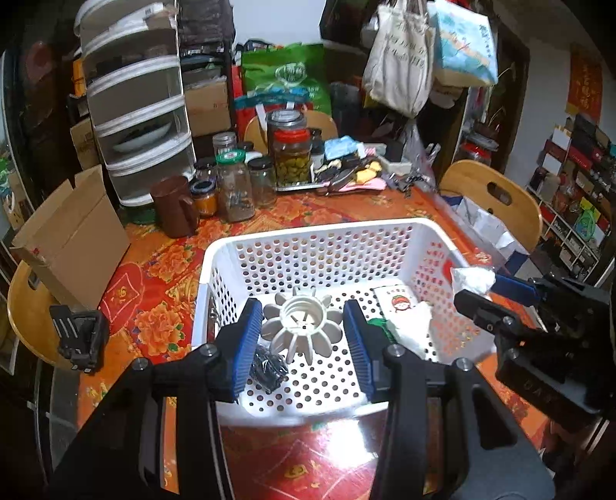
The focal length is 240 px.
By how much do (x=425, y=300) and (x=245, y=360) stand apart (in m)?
0.318

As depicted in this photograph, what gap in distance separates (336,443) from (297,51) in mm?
1159

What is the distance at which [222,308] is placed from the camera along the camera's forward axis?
0.261 meters

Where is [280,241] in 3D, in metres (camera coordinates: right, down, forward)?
(-0.027, -0.003, 0.290)

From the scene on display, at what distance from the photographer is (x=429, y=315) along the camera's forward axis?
0.296 meters

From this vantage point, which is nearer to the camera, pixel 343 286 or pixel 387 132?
pixel 343 286

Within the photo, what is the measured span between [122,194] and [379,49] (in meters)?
0.867

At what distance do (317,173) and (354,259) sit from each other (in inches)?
12.84

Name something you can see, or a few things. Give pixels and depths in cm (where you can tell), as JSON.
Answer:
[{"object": "black clip", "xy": [79, 339]}, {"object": "white perforated basket", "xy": [308, 230], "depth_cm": 28.8}, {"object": "cardboard box", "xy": [73, 238]}, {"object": "brown jug", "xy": [173, 210], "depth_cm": 41.8}, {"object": "white packet", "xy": [400, 303], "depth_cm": 32.3}]

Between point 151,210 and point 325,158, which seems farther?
point 325,158

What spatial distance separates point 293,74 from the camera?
801mm

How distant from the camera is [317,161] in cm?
61.3

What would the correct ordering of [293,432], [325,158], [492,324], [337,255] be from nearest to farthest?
[492,324], [293,432], [337,255], [325,158]

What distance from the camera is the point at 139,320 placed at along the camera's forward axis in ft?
1.030

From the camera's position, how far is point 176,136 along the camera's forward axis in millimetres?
452

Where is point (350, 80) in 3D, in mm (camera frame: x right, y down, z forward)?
(245, -816, 960)

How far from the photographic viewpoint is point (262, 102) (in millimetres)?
854

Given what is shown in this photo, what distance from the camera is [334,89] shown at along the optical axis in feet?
3.086
